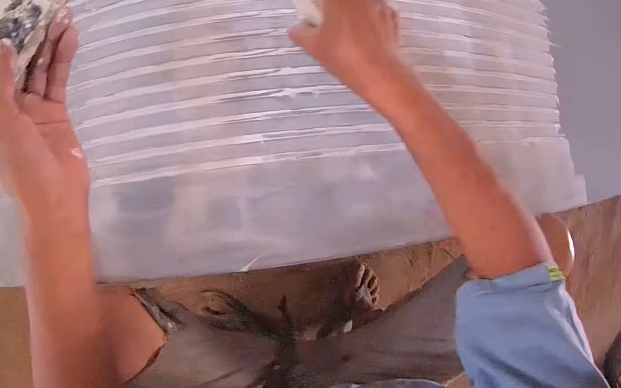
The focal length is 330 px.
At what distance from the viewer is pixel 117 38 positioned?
283 millimetres

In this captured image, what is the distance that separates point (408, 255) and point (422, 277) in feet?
0.244

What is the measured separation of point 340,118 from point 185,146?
0.168 meters

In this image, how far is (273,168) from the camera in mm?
344

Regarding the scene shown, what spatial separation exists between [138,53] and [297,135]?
0.651 ft

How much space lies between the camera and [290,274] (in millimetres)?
677

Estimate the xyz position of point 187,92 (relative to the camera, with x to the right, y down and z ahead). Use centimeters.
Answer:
(-12.7, -10.7, 31.2)

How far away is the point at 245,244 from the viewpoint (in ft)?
1.168

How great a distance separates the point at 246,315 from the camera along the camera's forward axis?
0.672m

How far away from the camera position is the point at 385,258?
74.4 cm

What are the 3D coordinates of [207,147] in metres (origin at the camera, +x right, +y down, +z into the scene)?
(-0.107, -0.048, 0.326)

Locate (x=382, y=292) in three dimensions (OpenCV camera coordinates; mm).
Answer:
(177, 239, 754)

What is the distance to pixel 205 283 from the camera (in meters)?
0.657

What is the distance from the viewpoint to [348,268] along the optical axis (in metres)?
0.691

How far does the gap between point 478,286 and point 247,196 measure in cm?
25.3

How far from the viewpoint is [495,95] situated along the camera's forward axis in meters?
0.374
